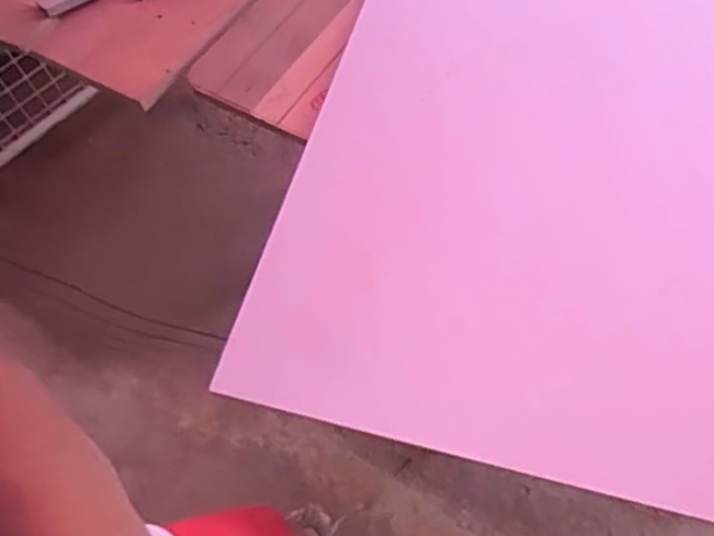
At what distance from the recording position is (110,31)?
104.9 cm

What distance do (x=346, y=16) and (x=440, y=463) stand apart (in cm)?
97.1

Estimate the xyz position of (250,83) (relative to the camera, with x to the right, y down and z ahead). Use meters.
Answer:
(-0.150, -0.262, 0.931)

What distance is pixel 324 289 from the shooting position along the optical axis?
30.24 inches

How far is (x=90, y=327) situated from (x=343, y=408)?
1.211m

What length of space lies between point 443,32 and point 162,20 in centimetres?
46.3

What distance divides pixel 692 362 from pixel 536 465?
18.5 centimetres

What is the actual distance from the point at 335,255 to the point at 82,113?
5.802 feet

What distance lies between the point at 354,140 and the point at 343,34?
0.667 ft

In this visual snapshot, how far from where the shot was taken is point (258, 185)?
202.5cm

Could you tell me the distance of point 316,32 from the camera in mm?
974

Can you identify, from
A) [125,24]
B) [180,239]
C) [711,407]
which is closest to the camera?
[711,407]

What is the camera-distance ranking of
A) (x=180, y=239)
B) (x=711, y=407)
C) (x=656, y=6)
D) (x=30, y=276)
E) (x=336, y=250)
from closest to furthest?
(x=711, y=407)
(x=336, y=250)
(x=656, y=6)
(x=30, y=276)
(x=180, y=239)

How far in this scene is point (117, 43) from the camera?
1039 millimetres

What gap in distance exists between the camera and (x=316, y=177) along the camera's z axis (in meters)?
0.840

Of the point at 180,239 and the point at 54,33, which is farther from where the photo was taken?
the point at 180,239

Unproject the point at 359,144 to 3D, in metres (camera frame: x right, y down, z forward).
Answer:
(0.003, -0.162, 0.858)

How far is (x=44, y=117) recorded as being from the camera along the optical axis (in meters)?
2.006

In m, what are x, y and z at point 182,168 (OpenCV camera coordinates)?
(-0.557, -0.327, 2.155)

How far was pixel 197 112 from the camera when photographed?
2.102 meters

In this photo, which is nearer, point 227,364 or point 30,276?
point 227,364

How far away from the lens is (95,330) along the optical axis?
172.0cm
